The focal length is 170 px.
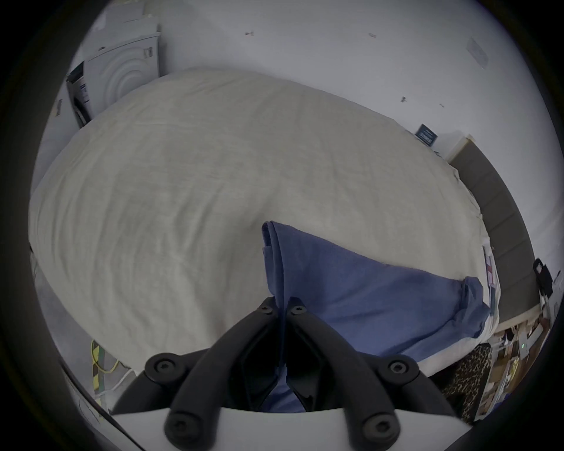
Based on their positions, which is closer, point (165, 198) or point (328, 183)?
point (165, 198)

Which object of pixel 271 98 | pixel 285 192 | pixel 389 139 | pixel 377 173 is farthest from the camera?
pixel 389 139

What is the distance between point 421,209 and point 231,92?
0.661m

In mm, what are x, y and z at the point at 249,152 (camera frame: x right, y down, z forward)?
(-59, -130, 272)

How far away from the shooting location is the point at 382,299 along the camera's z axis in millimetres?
190

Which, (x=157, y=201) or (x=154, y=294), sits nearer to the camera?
(x=154, y=294)

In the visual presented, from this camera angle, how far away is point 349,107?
606 mm

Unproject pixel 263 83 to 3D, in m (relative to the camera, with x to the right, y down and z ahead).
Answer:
(-0.083, -0.618, 0.543)

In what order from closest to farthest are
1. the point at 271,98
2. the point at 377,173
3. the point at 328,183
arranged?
the point at 328,183 → the point at 377,173 → the point at 271,98

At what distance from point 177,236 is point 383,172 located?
17.33 inches

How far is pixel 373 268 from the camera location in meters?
0.206

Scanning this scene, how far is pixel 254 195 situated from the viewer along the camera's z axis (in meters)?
0.232

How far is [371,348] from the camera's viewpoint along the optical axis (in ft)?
0.525

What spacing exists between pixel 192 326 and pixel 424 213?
516 millimetres

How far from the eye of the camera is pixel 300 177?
267 mm

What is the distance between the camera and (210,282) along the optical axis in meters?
0.165

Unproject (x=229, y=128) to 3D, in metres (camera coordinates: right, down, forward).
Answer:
(-0.110, -0.203, 0.297)

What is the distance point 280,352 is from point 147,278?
0.168 metres

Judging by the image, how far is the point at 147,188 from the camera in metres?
0.196

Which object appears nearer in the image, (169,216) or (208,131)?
(169,216)

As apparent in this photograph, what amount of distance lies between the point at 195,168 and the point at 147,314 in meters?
0.216

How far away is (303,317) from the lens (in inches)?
3.17

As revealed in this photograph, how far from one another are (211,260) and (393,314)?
25.7 cm
